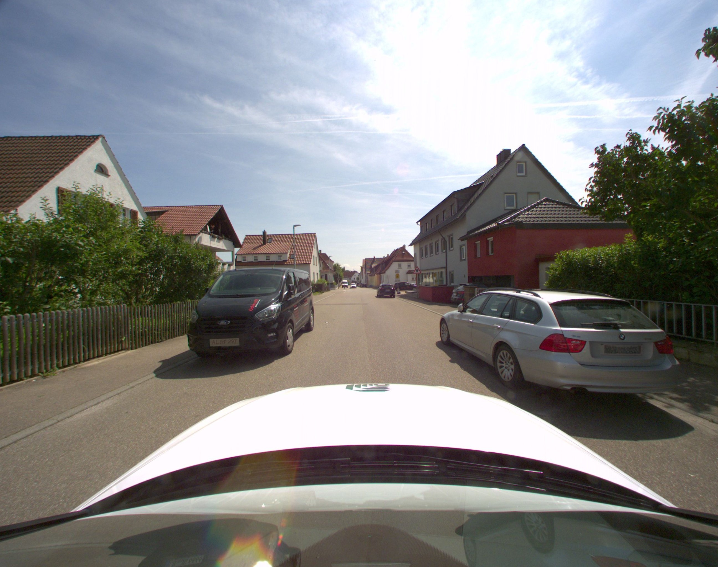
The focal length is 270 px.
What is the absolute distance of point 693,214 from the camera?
5.47 metres

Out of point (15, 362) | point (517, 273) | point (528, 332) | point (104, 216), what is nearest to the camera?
point (528, 332)

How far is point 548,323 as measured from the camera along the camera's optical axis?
334 centimetres

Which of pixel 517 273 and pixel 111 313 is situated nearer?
pixel 111 313

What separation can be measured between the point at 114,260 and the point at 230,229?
84.5 feet

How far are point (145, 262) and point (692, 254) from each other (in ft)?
42.3

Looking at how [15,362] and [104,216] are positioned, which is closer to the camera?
[15,362]

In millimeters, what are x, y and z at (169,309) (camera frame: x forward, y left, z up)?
(7597, 5509, -764)

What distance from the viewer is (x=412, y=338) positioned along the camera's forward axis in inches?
288

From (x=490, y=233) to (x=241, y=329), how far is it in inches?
661

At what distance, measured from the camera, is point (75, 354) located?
5.08 meters

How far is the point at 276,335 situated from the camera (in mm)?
5423

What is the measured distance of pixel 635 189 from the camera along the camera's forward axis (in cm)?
596

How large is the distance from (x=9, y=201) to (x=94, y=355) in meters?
11.1

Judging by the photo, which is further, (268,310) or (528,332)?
(268,310)

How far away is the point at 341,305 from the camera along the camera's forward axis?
61.7 ft

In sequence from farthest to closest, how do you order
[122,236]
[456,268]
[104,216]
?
[456,268]
[122,236]
[104,216]

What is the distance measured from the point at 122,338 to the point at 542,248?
711 inches

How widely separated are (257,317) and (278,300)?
600 millimetres

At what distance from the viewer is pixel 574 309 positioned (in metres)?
3.95

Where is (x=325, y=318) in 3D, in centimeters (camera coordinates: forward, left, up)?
(1211, 176, -161)

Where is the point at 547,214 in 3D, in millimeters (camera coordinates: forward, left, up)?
(16417, -11203, 4091)

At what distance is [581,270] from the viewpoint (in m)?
7.05
